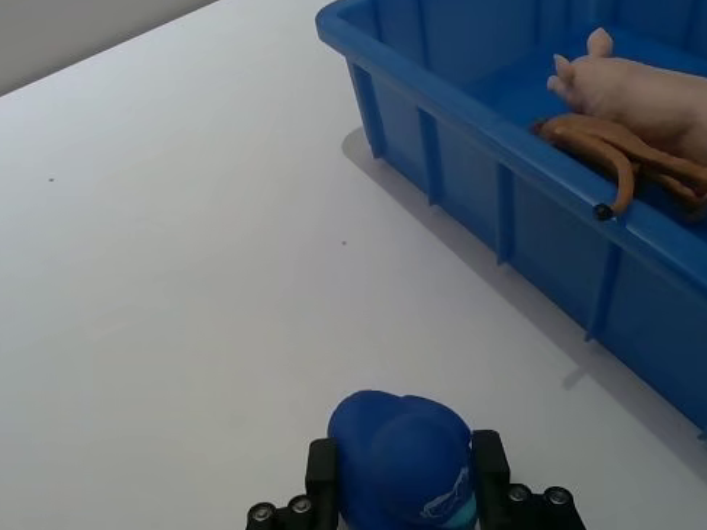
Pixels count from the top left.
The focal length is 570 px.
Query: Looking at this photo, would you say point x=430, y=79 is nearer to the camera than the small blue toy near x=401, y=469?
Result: No
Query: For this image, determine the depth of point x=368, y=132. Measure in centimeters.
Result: Somewhere near 27.3 cm.
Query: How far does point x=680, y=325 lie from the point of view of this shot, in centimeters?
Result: Close to 15.0 cm.
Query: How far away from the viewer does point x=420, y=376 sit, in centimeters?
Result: The camera is 20.6 cm from point x=420, y=376.
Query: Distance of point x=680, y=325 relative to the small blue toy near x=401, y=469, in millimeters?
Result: Close to 84 mm.
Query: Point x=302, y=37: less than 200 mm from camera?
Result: No
